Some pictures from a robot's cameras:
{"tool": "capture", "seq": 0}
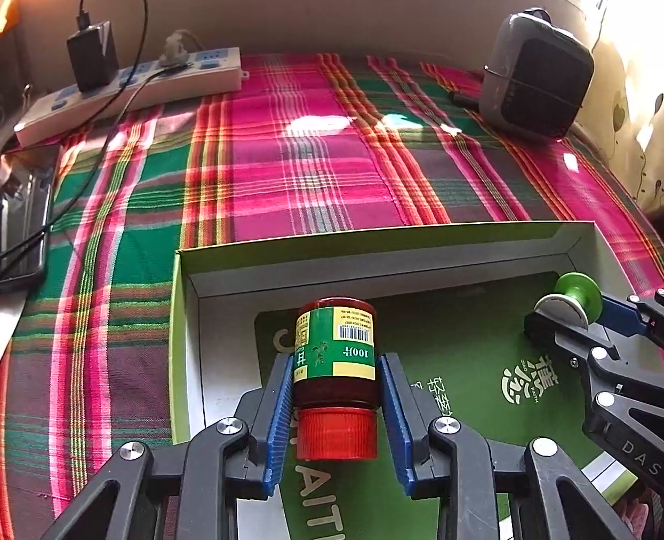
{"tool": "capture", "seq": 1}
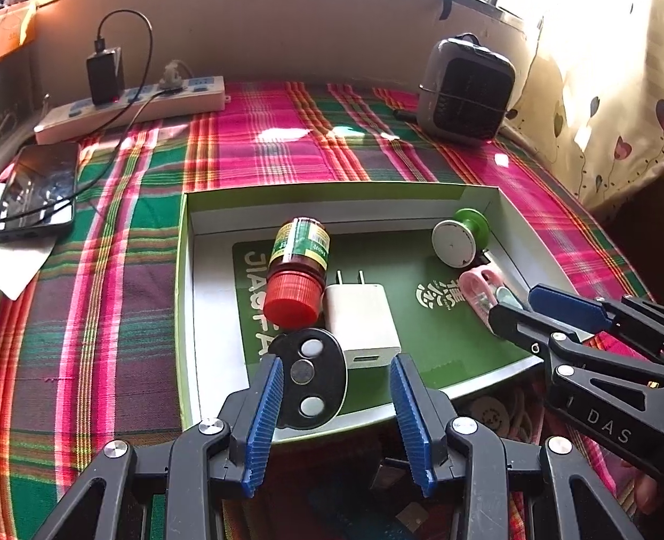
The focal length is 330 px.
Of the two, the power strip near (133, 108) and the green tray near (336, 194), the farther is the power strip.
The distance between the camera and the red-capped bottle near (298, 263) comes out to 162 millimeters.
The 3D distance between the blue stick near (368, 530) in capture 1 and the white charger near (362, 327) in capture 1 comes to 94 millimeters.
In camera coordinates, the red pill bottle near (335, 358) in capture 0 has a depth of 104 millimeters.
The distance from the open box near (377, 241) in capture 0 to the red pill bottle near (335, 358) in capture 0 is 57 millimeters.
